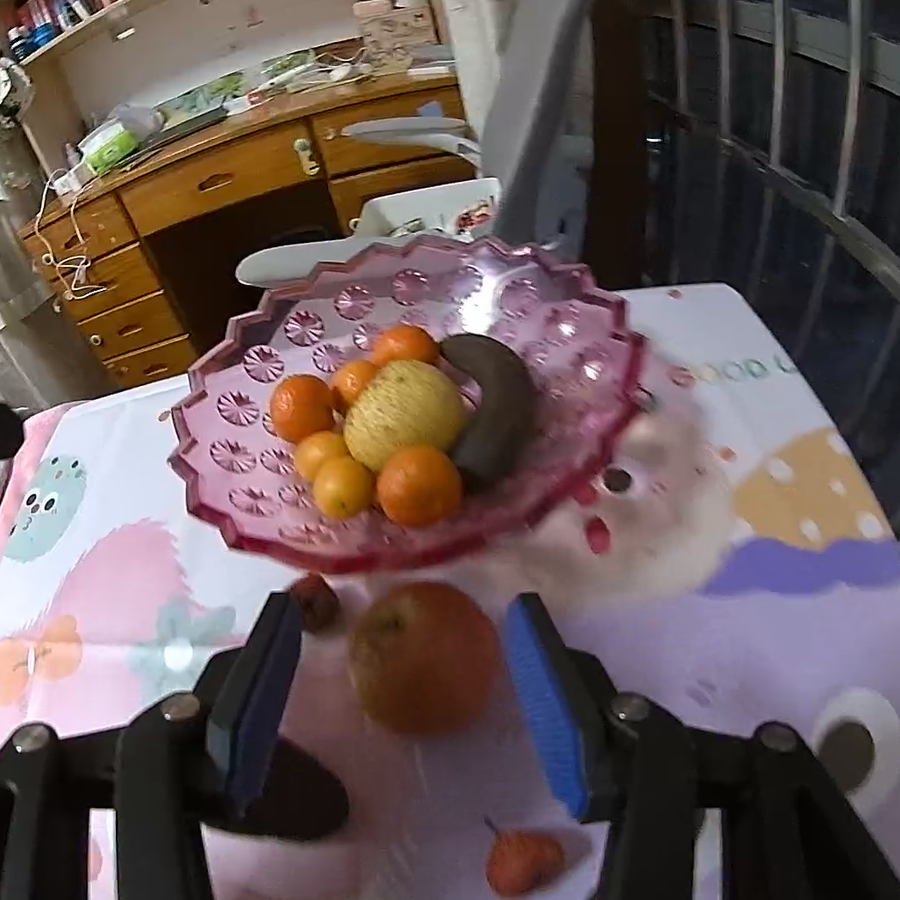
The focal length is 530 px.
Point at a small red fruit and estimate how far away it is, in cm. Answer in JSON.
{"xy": [522, 857], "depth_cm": 15.6}
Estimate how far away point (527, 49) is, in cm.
47.5
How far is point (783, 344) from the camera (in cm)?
48.5
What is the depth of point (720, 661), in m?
0.207
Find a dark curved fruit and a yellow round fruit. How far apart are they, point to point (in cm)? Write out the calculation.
Dark curved fruit: at (496, 411), depth ≈ 28.2 cm
Yellow round fruit: at (401, 415), depth ≈ 26.3 cm
Gap across the image ≈ 5.1 cm
Depth gap = 28.2 - 26.3 = 1.9 cm
Distance = √(gap across the image² + depth gap²) = √(5.1² + 1.9²) = 5.4 cm
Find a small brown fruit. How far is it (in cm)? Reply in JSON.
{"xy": [316, 604], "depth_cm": 25.3}
